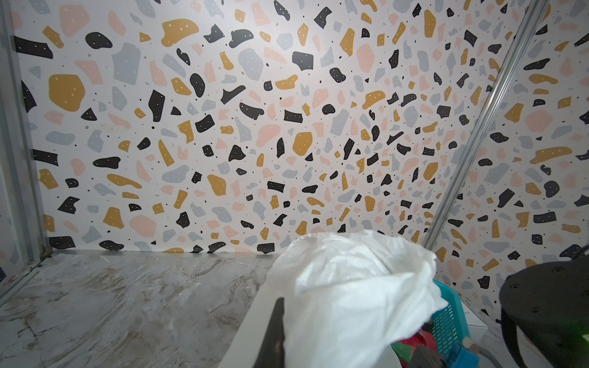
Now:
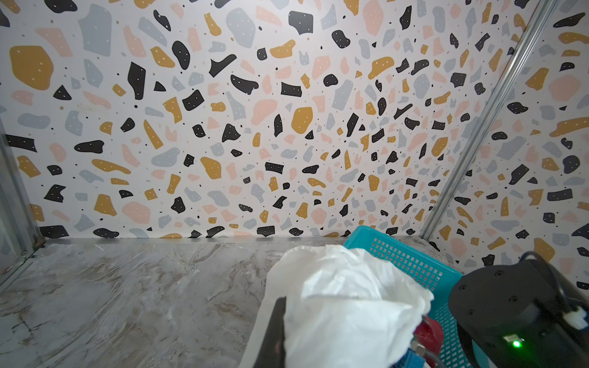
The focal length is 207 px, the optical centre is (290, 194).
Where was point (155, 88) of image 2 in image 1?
[172, 112]
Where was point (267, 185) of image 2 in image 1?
[269, 203]
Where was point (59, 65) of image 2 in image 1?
[90, 91]
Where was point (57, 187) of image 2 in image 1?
[71, 199]
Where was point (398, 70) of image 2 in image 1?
[388, 102]
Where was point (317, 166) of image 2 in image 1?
[316, 186]
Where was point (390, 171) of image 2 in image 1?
[385, 193]
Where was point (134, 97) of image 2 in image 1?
[152, 120]
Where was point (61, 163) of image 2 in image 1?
[79, 176]
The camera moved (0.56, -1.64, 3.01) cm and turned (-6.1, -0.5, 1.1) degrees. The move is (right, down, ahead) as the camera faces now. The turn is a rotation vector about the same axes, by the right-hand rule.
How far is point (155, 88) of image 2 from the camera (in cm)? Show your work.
In image 1: (172, 112)
Lens distortion: small, but non-square pixels can throw off triangulation
Depth ~ 41.3 cm
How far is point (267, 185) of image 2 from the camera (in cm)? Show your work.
In image 1: (269, 203)
Lens distortion: small
Corrected for the turn = (269, 203) rotated by (6.1, 0.5, -1.1) degrees = (271, 181)
Parallax in x = 271 - 267 = 4 px, too small to triangulate
Depth ~ 58.1 cm
